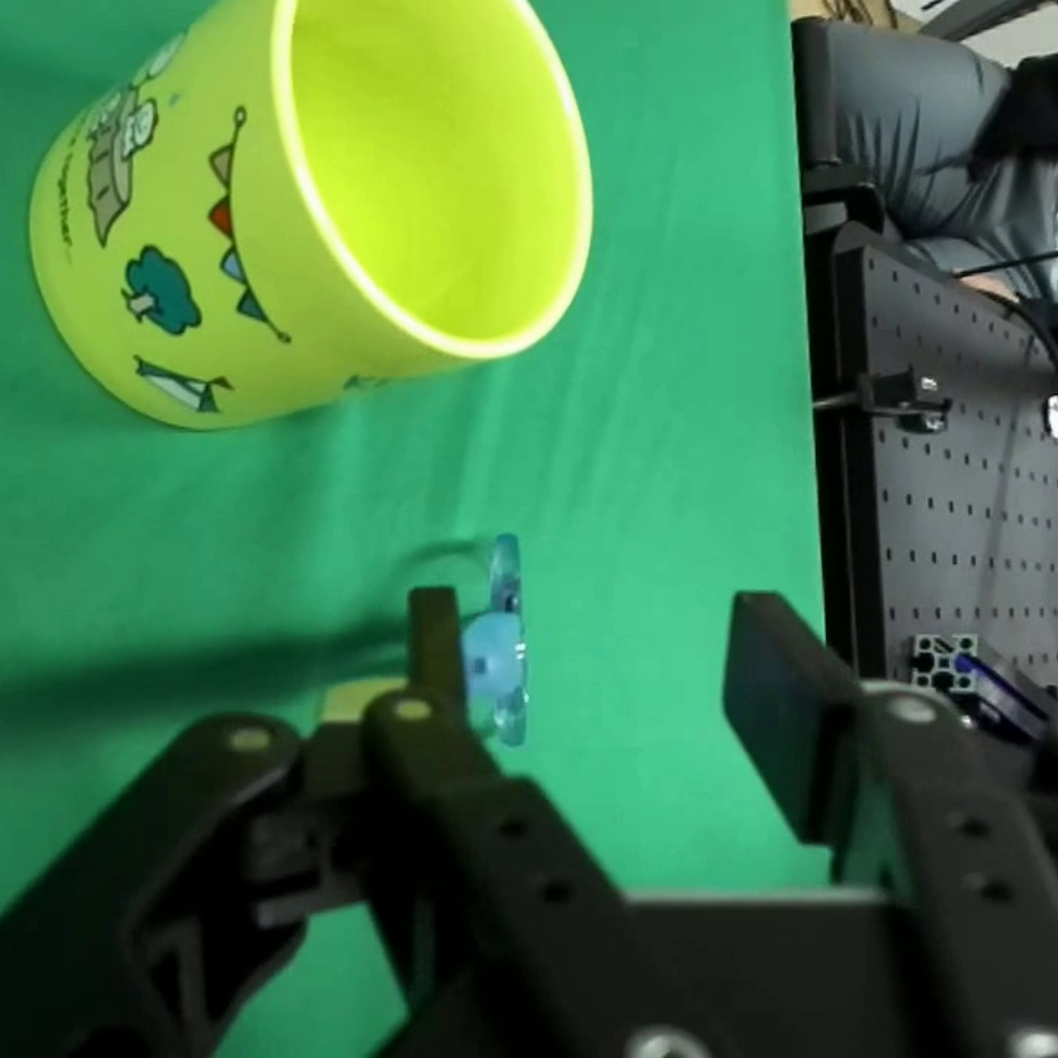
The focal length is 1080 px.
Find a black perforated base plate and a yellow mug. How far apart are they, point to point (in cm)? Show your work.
Black perforated base plate: at (973, 556), depth ≈ 63.1 cm
Yellow mug: at (321, 237), depth ≈ 17.9 cm
Gap in the image plane ≈ 35.1 cm
Depth gap = 63.1 - 17.9 = 45.2 cm
Total distance = √(gap in the image plane² + depth gap²) = √(35.1² + 45.2²) = 57.2 cm
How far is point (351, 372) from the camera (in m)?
0.215
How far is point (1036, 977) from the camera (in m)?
0.076
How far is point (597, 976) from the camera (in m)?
0.076
